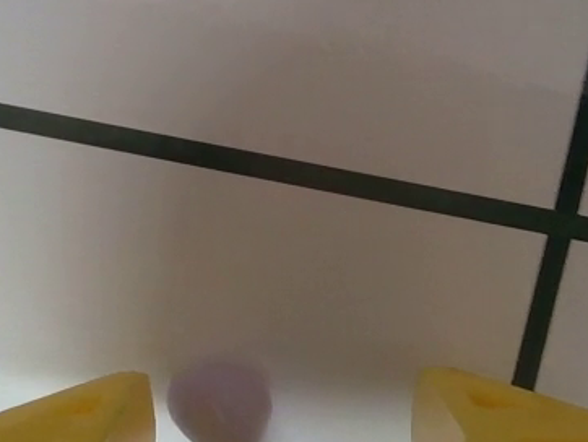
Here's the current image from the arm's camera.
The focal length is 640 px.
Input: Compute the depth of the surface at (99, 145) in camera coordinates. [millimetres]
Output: It's about 102 mm away.
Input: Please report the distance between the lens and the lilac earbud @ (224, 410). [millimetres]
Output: 109 mm or so.
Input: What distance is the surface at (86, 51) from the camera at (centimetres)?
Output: 9.9 cm from the camera.
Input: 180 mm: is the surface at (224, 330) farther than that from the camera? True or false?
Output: False
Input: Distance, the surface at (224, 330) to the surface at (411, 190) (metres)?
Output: It's about 0.038 m.
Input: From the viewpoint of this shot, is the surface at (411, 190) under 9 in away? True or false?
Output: True
